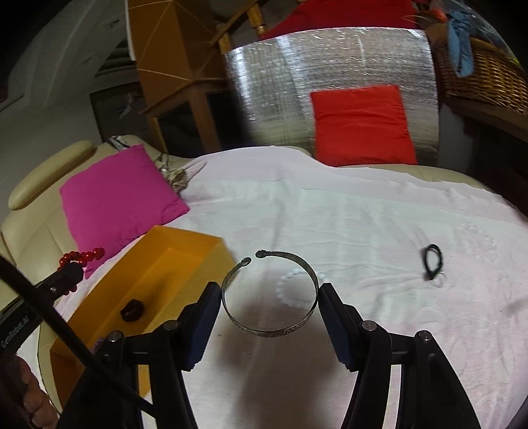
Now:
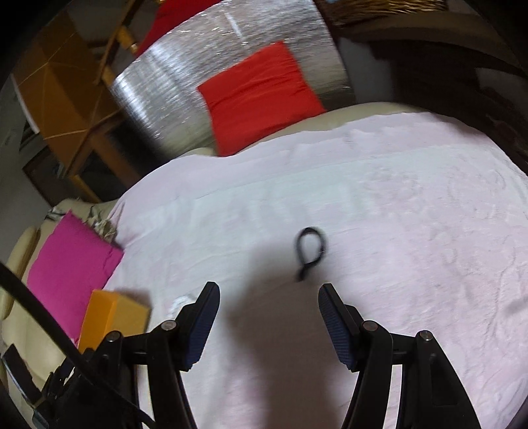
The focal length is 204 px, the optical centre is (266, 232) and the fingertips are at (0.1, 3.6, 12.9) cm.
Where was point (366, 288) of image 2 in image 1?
[465, 298]
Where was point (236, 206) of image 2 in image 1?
[354, 209]
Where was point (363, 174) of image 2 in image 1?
[460, 223]
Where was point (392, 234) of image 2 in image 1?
[478, 269]
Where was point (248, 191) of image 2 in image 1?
[364, 201]
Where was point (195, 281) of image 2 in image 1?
[314, 258]
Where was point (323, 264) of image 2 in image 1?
[441, 274]
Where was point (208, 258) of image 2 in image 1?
[329, 242]
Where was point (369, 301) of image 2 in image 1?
[468, 307]
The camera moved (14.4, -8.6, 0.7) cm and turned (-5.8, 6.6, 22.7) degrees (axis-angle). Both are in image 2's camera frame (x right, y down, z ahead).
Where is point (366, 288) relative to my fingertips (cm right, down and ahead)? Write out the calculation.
Match in image 1: (465, 298)
Lens distortion: too large to triangulate
Depth: about 17.3 cm
Right of the camera: about 9.5 cm
Down from the camera: about 5.3 cm
Offset = (right, down, depth) - fingertips = (9.5, 5.3, 17.3) - (0.1, 3.6, 12.9) = (9.4, 1.7, 4.4) cm
Would closing now pinch that exact spot? no
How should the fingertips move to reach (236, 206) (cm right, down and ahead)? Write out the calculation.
Match in image 1: (354, 209)
Lens distortion: too large to triangulate
Depth: about 35.9 cm
Right of the camera: about -5.5 cm
Down from the camera: about -4.8 cm
Offset = (right, down, depth) - fingertips = (-5.5, -4.8, 35.9) - (0.1, 3.6, 12.9) = (-5.6, -8.4, 23.0) cm
Would closing now pinch that exact spot? no
